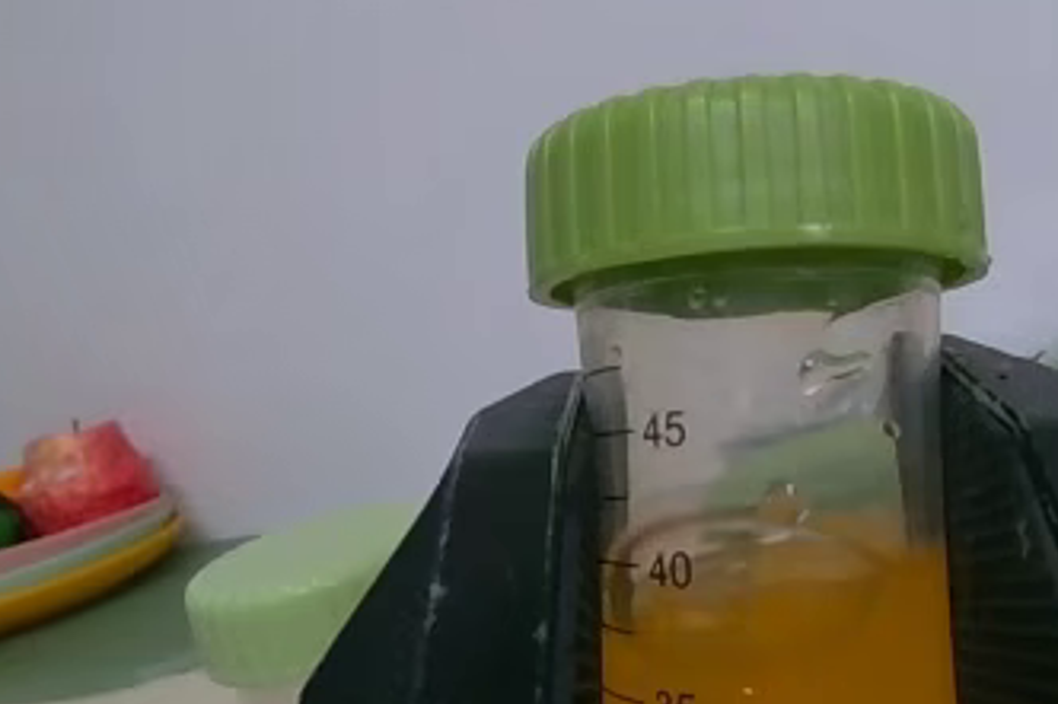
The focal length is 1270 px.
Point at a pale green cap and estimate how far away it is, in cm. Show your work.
Pixel: (740, 164)
Edge pixels: (528, 196), (980, 174)
Size in the image = sqrt((980 - 528)^2 + (196 - 174)^2) = 453 px
Real size ≈ 3.3 cm
Depth = focal length * real size / size in the image = 1270 * 3.3 / 453 = 9.3 cm
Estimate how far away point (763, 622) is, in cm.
8.8
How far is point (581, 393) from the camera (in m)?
0.099
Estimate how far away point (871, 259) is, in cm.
8.7
